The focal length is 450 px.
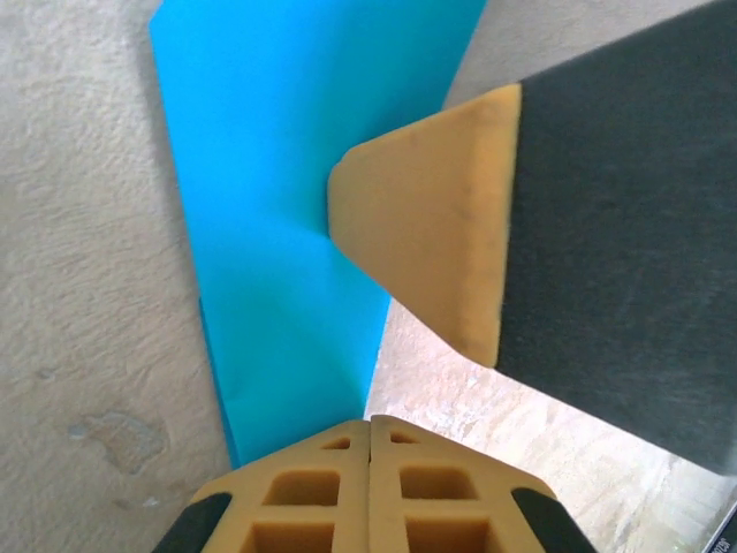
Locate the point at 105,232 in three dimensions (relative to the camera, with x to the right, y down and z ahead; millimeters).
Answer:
(-37, -6, 64)

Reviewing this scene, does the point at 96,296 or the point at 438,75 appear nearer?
the point at 96,296

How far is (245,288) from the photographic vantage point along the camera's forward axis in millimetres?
76

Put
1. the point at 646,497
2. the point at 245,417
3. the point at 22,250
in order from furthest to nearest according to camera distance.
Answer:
the point at 646,497, the point at 245,417, the point at 22,250

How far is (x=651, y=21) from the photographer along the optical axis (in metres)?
0.140

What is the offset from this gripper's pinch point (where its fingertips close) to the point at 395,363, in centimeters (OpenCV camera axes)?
(0.6, -1.4, 0.9)

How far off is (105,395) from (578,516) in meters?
0.186

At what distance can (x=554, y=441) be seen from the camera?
6.09 inches

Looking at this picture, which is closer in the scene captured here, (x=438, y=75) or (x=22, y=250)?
(x=22, y=250)

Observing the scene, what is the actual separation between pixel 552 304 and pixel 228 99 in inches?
2.17

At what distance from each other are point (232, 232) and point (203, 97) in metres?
0.021

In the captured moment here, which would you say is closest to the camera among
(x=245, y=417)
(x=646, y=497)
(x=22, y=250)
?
(x=22, y=250)

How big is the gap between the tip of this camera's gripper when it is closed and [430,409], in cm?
2.5

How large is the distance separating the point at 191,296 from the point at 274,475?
0.031 metres

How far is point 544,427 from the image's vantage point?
149 millimetres

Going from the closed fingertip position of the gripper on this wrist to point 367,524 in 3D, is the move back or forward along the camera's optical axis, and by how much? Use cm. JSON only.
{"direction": "back", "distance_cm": 3.8}

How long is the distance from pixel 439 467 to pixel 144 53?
2.98 inches

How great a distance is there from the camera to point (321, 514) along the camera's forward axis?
0.193 feet

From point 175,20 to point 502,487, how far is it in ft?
0.265

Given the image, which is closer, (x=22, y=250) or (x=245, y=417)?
(x=22, y=250)

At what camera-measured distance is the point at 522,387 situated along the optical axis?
136mm

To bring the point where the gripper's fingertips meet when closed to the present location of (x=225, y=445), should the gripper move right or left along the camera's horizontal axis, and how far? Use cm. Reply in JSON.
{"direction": "left", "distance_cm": 2.6}

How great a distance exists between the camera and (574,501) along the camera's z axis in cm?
17.3

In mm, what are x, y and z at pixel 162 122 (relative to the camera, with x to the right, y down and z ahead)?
(-30, -22, 66)

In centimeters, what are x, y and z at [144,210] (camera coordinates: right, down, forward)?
(-3.3, -0.9, 6.6)

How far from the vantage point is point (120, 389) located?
0.069m

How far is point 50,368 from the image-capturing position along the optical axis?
2.48 inches
